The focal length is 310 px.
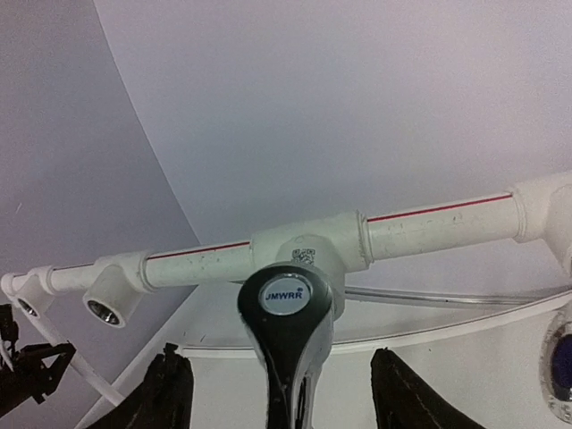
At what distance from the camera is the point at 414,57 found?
37.0cm

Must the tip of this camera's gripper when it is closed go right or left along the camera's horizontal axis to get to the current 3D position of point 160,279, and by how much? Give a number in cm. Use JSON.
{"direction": "left", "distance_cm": 8.5}

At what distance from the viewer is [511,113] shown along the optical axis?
33.8cm

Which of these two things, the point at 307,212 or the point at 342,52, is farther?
the point at 307,212

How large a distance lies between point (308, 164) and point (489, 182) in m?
0.32

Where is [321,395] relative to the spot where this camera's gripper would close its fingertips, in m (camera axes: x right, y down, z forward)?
(0.069, 0.257, 0.367)

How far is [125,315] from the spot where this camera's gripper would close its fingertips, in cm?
15.0

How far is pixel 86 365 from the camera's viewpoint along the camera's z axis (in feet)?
1.28

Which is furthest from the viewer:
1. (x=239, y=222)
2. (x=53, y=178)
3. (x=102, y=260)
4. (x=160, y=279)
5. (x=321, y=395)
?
(x=239, y=222)

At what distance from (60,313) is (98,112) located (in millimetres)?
470

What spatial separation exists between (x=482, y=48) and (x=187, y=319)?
83.4cm

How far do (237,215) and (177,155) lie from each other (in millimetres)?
211

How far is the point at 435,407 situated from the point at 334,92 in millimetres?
473

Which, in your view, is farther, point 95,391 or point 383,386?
point 95,391

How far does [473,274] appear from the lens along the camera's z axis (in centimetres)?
51.2

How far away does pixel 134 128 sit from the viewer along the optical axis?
0.71 meters

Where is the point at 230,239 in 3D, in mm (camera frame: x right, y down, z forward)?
(-130, 64, 804)

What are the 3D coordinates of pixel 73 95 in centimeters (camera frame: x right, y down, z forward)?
(-47.2, -27.4, 56.2)

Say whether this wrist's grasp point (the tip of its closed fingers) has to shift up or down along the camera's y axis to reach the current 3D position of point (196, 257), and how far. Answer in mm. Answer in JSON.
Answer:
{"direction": "up", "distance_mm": 23}

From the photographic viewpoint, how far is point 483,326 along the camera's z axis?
44.5 centimetres

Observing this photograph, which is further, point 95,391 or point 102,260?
point 95,391

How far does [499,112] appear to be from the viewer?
348 mm

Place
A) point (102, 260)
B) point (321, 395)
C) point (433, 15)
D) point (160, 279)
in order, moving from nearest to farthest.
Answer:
point (160, 279) < point (102, 260) < point (433, 15) < point (321, 395)

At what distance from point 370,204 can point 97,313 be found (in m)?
0.47

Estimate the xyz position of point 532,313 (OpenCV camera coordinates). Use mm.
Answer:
(462, 180, 412)

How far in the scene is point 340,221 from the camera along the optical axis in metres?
0.16

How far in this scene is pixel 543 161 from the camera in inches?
13.50
